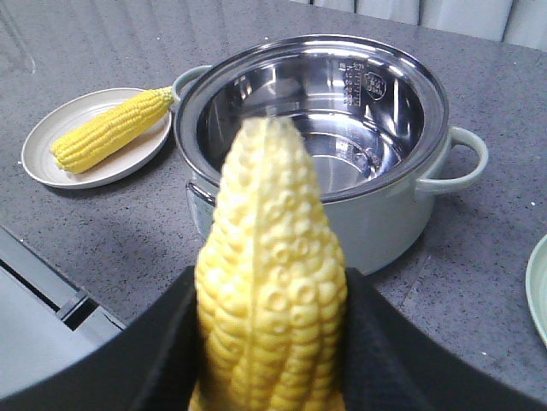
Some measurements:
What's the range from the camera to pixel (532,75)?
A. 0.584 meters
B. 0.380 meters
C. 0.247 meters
A.
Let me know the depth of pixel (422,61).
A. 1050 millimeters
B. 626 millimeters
B.
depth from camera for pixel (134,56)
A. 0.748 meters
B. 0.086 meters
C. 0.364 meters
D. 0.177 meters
A.
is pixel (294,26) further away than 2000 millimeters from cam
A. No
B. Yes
A.
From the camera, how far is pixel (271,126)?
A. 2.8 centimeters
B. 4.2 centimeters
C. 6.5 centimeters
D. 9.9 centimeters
D.
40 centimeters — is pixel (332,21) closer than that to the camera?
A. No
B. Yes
A.
